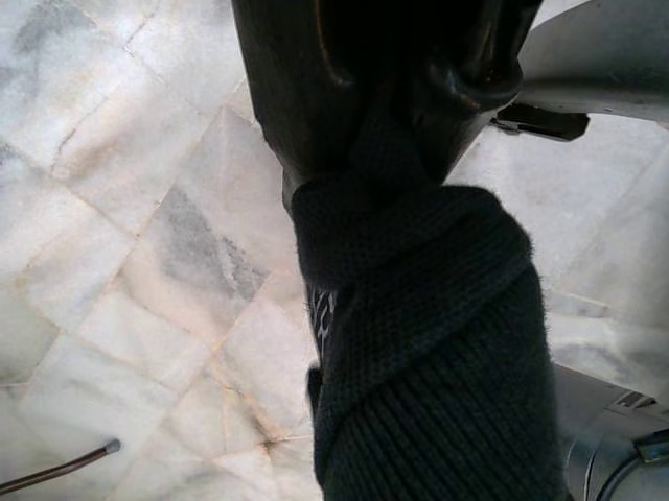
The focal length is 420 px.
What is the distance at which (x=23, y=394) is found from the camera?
0.874 m

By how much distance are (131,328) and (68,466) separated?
1.047 feet

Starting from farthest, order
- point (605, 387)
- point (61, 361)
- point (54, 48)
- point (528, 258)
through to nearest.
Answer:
point (61, 361)
point (54, 48)
point (605, 387)
point (528, 258)

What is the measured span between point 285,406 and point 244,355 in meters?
0.146

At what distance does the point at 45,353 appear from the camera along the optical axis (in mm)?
846

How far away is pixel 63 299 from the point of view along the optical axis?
2.655 feet

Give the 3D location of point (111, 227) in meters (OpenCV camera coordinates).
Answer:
(-0.409, -0.059, 0.764)

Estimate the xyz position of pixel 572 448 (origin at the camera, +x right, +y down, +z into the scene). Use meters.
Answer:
(0.141, 0.112, 0.245)

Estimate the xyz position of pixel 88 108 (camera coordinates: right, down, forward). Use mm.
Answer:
(-418, -258, 706)

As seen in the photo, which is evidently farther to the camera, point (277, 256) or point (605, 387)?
point (277, 256)

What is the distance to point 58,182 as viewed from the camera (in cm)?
74.4

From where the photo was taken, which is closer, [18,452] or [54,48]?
[54,48]

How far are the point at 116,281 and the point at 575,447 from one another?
0.786 m

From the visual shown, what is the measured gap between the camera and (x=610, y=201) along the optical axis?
2.341 ft

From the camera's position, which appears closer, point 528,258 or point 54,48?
point 528,258

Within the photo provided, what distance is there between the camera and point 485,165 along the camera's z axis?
2.307 ft

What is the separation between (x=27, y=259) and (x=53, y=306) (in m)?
0.101

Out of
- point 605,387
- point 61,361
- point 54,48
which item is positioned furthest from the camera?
point 61,361

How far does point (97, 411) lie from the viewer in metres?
0.885

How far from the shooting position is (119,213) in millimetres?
756

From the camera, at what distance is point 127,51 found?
0.678m

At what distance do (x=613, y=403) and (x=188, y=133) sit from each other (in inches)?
27.19

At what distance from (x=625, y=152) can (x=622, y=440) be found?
63.3 cm
